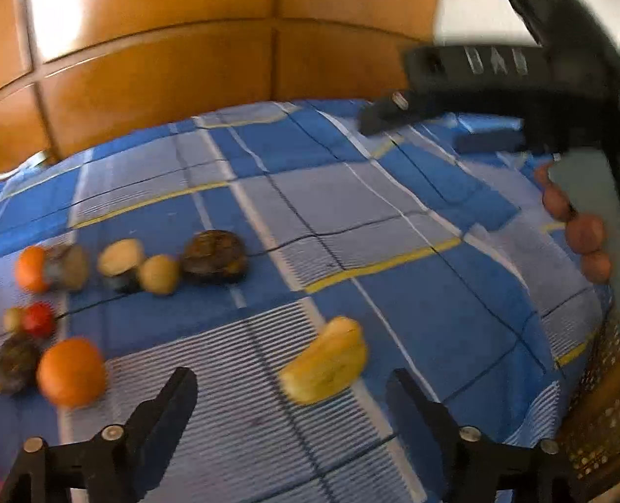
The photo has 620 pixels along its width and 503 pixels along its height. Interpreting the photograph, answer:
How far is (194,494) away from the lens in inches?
3.85

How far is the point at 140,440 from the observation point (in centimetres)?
5.8

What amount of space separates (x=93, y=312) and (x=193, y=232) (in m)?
0.103

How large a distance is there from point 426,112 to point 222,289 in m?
0.159

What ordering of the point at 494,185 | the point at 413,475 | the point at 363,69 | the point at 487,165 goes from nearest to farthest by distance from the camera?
1. the point at 413,475
2. the point at 494,185
3. the point at 487,165
4. the point at 363,69

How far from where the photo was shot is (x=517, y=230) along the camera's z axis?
276 mm

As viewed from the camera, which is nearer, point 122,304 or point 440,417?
point 440,417

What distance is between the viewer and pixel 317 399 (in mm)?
138

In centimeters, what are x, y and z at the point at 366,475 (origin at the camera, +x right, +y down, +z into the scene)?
(2.9, 10.6, 11.4)

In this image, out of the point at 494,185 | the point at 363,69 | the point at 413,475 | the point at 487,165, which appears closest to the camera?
the point at 413,475

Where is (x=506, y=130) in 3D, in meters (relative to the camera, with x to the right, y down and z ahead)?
(0.139, -0.090, 0.168)

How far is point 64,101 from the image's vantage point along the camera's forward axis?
299 millimetres

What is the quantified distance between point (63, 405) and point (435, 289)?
0.826 ft

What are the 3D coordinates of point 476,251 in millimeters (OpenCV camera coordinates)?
(152, -4, 246)

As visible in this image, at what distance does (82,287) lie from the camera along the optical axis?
175 mm

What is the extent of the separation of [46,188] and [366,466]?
44.2cm

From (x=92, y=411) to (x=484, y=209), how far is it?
15.18 inches

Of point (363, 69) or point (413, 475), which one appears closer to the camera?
point (413, 475)

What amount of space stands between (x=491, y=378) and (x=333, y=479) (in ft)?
0.388

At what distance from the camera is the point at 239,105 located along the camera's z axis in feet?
1.526

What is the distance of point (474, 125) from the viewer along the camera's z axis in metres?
0.519

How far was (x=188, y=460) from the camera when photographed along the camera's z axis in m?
0.111

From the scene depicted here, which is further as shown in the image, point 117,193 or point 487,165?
point 487,165
